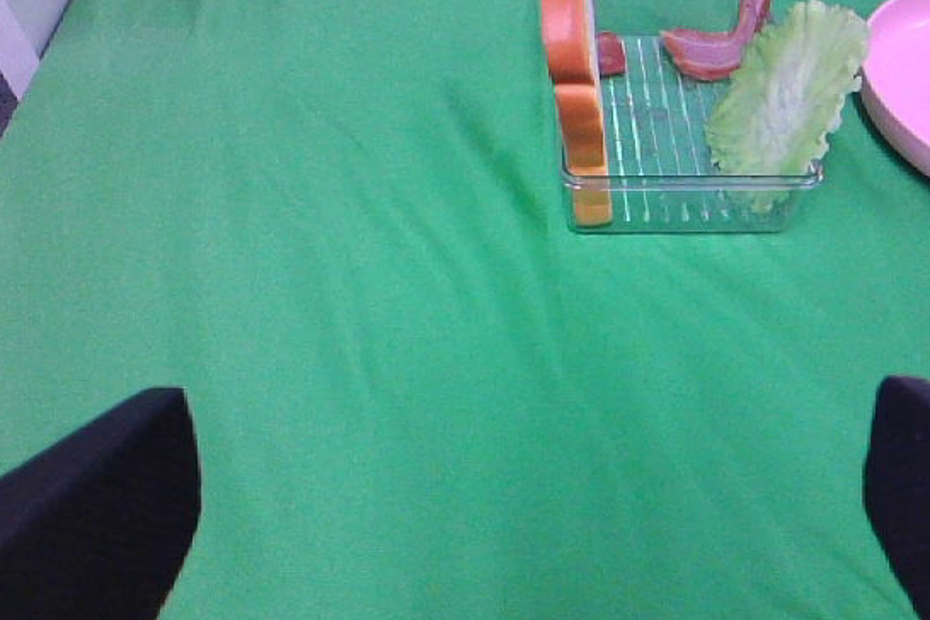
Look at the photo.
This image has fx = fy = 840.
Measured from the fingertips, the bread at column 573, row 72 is 0.273 m away.
